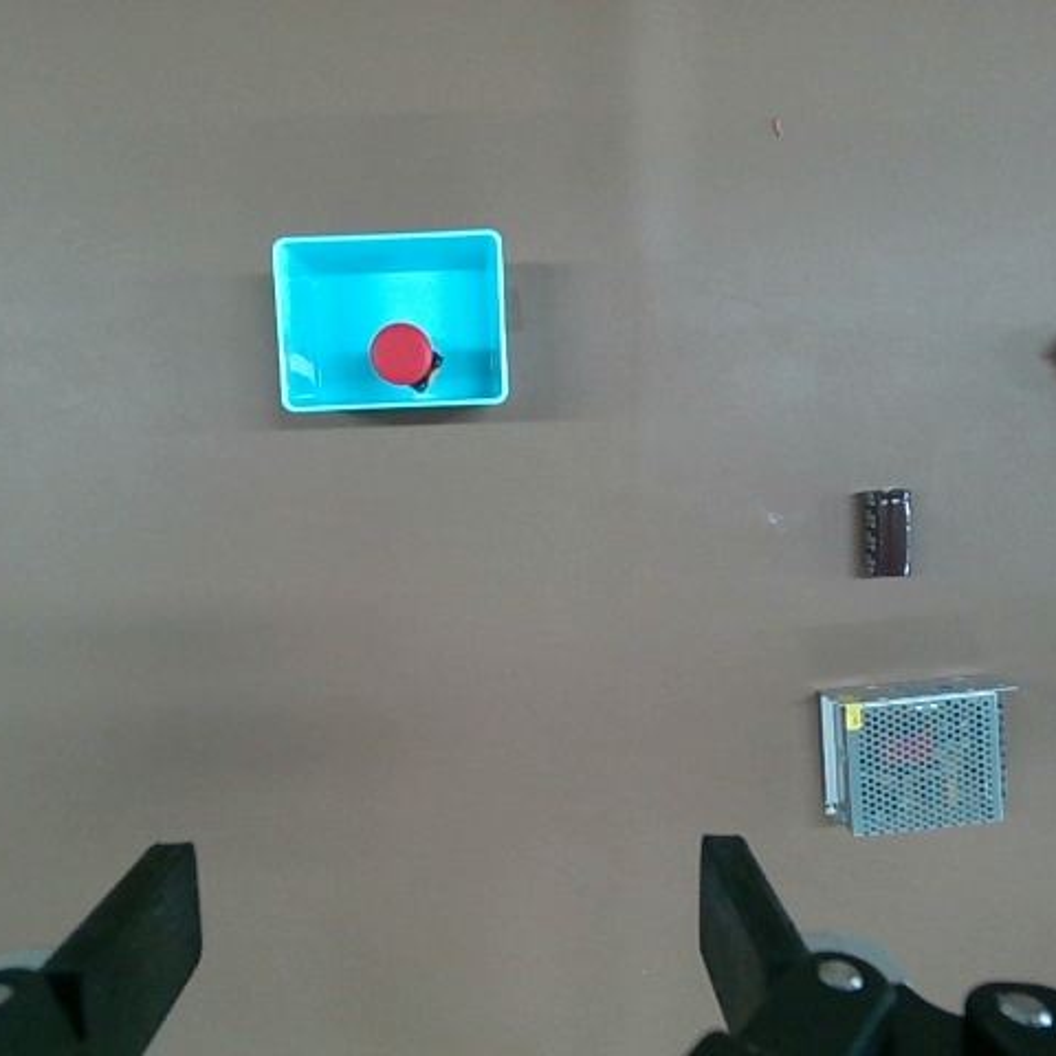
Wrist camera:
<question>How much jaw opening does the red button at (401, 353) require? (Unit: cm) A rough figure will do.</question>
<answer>4 cm</answer>
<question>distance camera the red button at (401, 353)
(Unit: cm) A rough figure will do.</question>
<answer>53 cm</answer>
